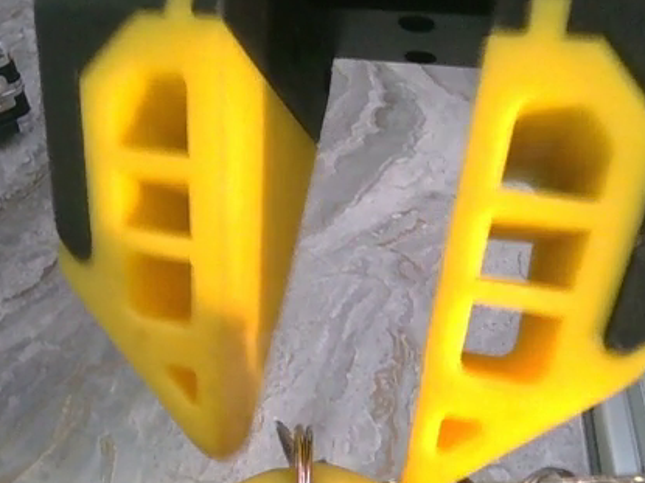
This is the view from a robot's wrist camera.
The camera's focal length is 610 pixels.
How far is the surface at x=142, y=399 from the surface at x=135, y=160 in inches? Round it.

8 inches

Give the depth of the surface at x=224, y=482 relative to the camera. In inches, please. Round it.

9 inches

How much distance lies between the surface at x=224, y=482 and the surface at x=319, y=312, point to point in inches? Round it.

4 inches

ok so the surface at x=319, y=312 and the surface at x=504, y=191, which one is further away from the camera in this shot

the surface at x=319, y=312

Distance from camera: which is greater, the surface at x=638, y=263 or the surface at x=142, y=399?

the surface at x=142, y=399

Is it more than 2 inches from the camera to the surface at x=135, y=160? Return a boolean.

true

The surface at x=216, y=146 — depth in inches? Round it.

3 inches

